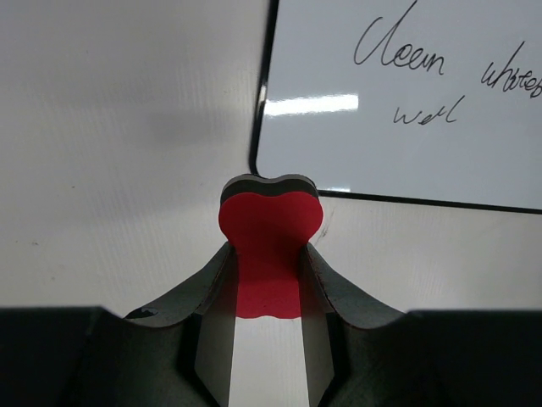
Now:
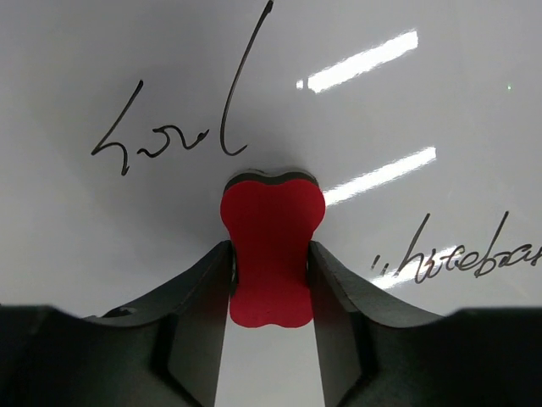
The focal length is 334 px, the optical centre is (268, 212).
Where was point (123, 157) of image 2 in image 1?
out of view
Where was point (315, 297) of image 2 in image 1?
on the gripper
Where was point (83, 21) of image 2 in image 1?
out of view
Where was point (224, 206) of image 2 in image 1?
moved
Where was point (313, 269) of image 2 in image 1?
on the gripper
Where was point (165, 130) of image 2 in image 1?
out of view
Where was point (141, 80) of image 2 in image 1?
out of view
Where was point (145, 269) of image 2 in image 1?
[341, 31]
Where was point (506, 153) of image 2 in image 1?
[532, 46]
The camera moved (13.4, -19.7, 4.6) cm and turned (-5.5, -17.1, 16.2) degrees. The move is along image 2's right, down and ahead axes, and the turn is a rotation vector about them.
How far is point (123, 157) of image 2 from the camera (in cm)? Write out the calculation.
Match in image 1: out of view, so can't triangulate
Estimated depth ≈ 13.2 cm
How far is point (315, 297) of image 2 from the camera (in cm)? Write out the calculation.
Match in image 1: it moves with the camera, so can't triangulate
Estimated depth ≈ 11.9 cm
